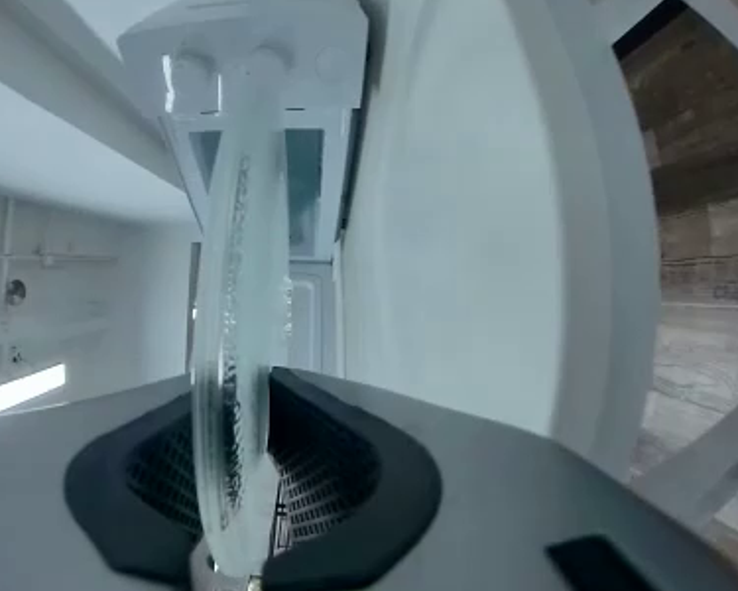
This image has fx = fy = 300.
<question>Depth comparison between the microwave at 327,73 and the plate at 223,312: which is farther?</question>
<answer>The farther one is the microwave.</answer>
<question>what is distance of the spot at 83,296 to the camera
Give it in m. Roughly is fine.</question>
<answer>About 2.36 m from the camera.</answer>
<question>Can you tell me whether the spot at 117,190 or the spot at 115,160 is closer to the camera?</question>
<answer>That's the spot at 115,160.</answer>
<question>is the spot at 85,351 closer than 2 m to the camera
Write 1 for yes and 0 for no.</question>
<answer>0</answer>
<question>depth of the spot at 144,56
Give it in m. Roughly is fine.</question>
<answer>About 0.16 m.</answer>
